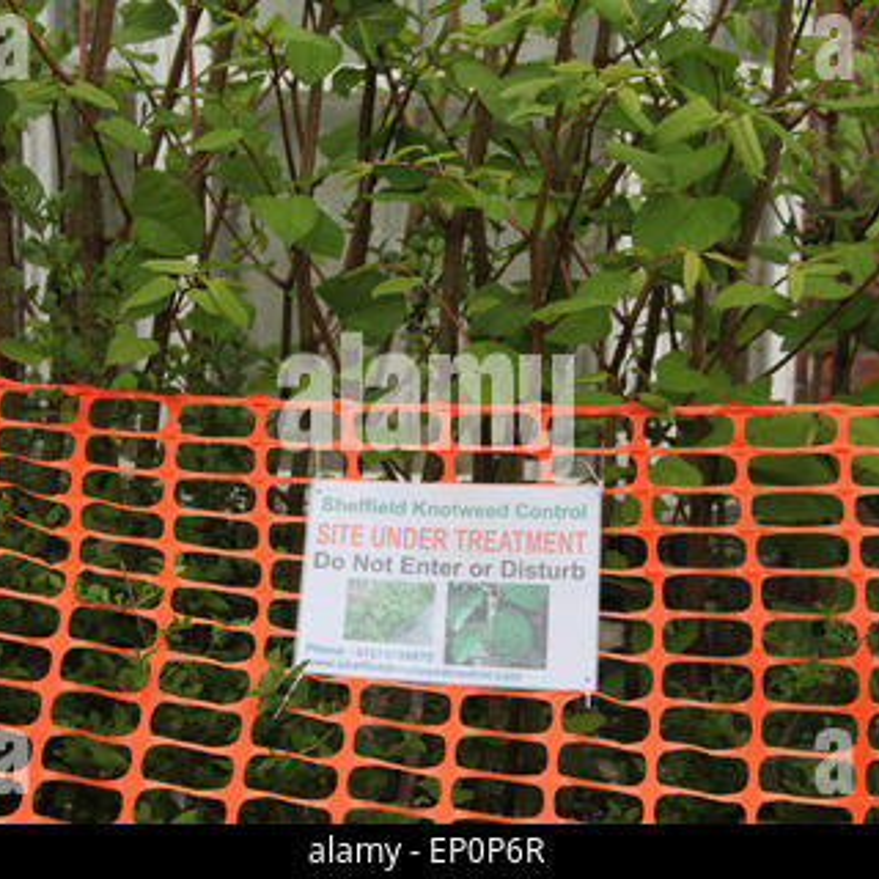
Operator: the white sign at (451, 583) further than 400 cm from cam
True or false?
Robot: false
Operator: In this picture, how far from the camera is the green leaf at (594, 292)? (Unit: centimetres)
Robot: 186.7 cm
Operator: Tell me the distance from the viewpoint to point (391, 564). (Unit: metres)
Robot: 1.905 m
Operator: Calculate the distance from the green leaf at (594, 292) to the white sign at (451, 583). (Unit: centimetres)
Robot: 32.8 cm
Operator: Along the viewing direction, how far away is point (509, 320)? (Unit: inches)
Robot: 79.2 in
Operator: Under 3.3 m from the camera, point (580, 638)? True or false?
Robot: true
